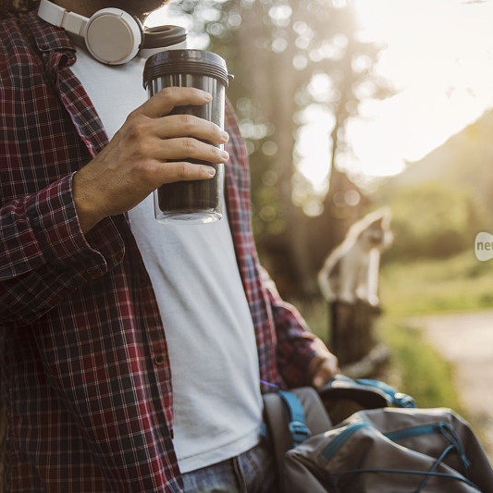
Tell me the actual length of the travel tumbler. 6.5 inches.
how wide the headphone ear cup at pixel x=113, y=36 is? 2.7 inches.
Is the travel tumbler more than 5 inches in width? No.
How far away does the black cup lid sit from the point where this was shot? 20.1 inches.
Give me a length estimate for the black cup lid. 3.1 inches.
